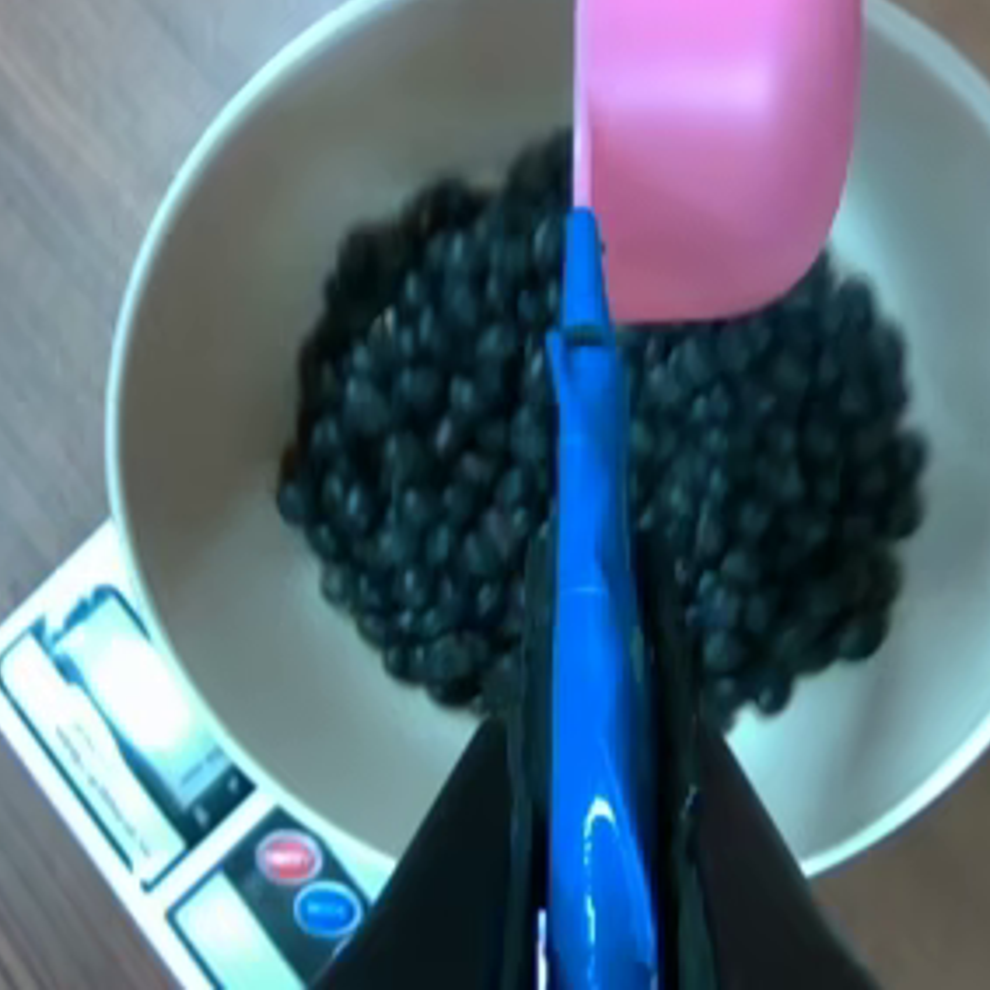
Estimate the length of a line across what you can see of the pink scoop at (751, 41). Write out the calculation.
Real span ≈ 3.4 cm
Endpoints: (580, 37), (860, 44)
Span in pixels = √((860 - 580)² + (44 - 37)²) = 280 px
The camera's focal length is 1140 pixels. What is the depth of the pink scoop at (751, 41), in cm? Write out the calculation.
Depth = focal length × real span / span in pixels = 1140 × 3.4 / 280 = 13.8 cm
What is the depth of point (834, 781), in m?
0.191
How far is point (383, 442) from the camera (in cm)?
23.0
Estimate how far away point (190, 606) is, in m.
0.193
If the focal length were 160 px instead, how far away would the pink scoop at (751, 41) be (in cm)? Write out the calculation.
Depth = focal length × real span / span in pixels = 160 × 3.4 / 280 = 1.9 cm
